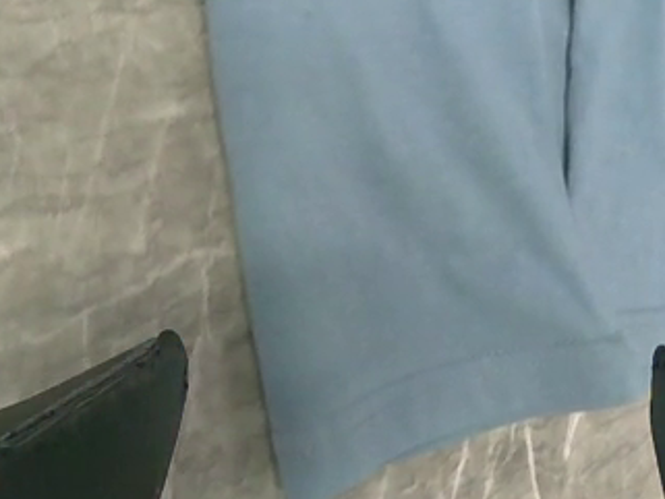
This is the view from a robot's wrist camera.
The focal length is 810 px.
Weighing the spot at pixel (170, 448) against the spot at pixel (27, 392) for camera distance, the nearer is the spot at pixel (170, 448).
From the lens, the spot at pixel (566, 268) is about 301 millimeters away.
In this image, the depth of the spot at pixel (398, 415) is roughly 268 millimeters.
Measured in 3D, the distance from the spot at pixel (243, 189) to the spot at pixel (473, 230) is 85 millimeters.
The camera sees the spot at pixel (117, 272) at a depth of 228 millimeters.
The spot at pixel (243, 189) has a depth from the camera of 243 millimeters.
